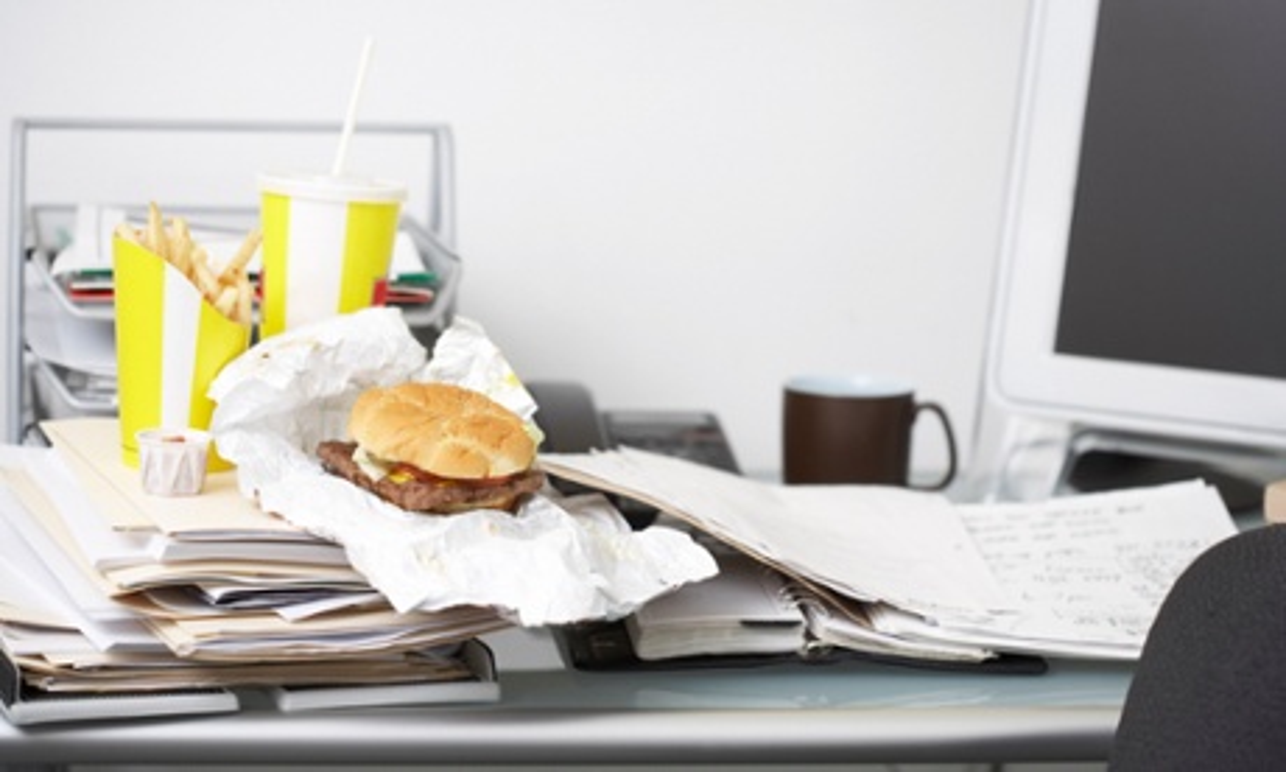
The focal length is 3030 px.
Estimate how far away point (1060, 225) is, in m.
2.055
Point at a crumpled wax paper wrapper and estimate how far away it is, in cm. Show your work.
Pixel: (406, 544)
Edge pixels: (227, 370), (647, 599)
Span in the image = sqrt((647 - 227)^2 + (599 - 370)^2) = 478 px
Actual span ≈ 25.8 cm
Distance = focal length * actual span / span in the image = 3030 * 25.8 / 478 = 163.5 cm
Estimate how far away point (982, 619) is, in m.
1.713
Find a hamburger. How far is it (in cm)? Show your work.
Pixel: (434, 448)
Edge pixels: (322, 443), (543, 474)
Span in the image = sqrt((543 - 322)^2 + (474 - 443)^2) = 223 px
Actual span ≈ 12.1 cm
Distance = focal length * actual span / span in the image = 3030 * 12.1 / 223 = 164.4 cm
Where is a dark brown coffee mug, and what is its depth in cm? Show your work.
Pixel: (854, 432)
Edge pixels: (784, 423), (954, 443)
Span in the image = sqrt((954 - 784)^2 + (443 - 423)^2) = 171 px
Actual span ≈ 11.7 cm
Distance = focal length * actual span / span in the image = 3030 * 11.7 / 171 = 207.3 cm
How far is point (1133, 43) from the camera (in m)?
2.022
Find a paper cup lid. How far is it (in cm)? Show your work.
Pixel: (334, 188)
Edge pixels: (261, 183), (403, 191)
Span in the image = sqrt((403 - 261)^2 + (191 - 183)^2) = 142 px
Actual span ≈ 8.3 cm
Distance = focal length * actual span / span in the image = 3030 * 8.3 / 142 = 177.1 cm
